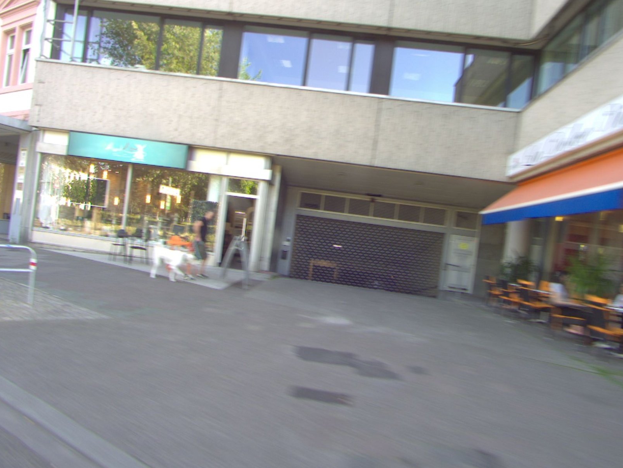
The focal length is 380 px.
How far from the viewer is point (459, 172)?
36.0 ft

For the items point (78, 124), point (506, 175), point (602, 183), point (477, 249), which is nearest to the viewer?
point (602, 183)

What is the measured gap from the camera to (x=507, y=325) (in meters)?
7.93

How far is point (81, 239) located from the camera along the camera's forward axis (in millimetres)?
12208

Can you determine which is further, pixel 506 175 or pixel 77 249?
pixel 77 249

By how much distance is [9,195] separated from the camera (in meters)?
15.8

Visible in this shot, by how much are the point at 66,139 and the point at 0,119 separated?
6.33ft

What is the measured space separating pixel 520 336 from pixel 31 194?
14426 mm

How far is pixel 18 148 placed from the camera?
15.9 meters

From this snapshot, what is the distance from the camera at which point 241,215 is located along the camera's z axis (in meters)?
18.0

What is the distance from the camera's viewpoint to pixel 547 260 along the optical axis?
10573 millimetres

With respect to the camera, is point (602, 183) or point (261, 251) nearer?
point (602, 183)

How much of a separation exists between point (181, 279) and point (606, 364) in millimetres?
8398

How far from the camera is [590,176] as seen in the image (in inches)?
266

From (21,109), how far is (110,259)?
21.6ft

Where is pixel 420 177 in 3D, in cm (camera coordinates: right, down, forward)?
(333, -164, 1170)

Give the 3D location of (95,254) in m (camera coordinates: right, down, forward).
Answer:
(-6.72, 0.64, 12.11)

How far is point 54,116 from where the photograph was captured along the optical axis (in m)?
12.0

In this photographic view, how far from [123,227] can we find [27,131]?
15.0 ft

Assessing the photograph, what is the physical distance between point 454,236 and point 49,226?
45.7ft

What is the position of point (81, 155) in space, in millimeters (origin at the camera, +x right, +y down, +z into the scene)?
(-6996, -2297, 11919)

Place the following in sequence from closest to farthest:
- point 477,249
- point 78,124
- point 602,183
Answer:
1. point 602,183
2. point 78,124
3. point 477,249
